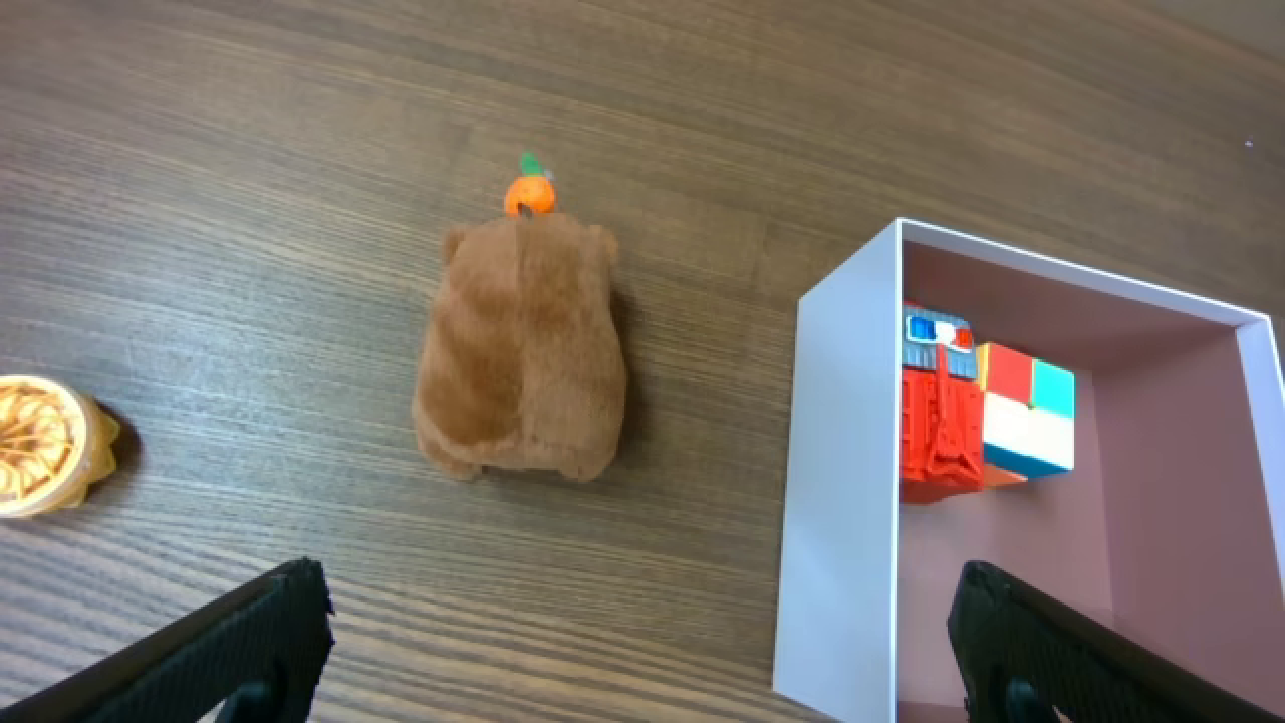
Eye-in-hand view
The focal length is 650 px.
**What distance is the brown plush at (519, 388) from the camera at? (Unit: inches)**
8.6 in.

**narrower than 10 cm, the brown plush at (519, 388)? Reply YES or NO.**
YES.

